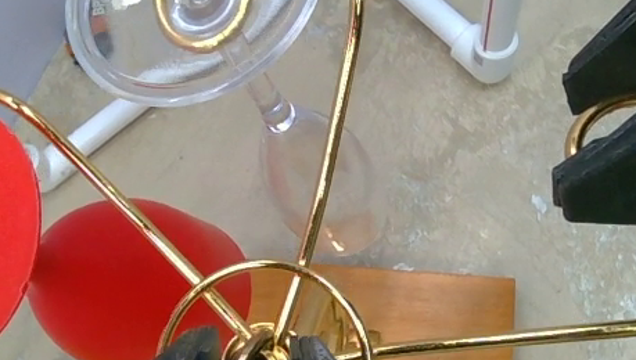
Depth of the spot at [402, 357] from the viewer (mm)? about 433 mm
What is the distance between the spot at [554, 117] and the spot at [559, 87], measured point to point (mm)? about 27 mm
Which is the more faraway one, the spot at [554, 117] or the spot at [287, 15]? the spot at [554, 117]
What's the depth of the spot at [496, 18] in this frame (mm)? about 444 mm
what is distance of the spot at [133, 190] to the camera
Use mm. about 541 mm
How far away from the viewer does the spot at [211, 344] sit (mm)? about 125 mm
